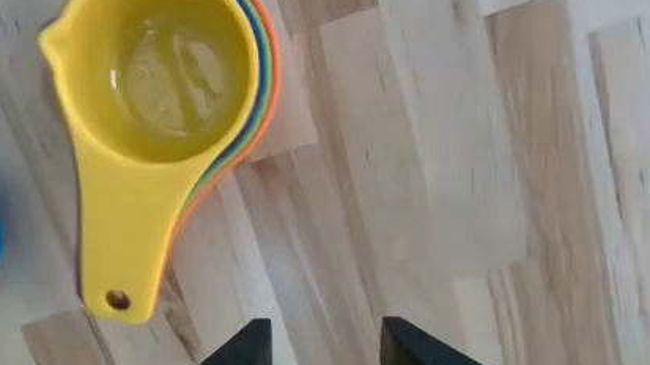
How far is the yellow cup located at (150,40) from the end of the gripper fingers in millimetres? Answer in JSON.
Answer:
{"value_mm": 157}
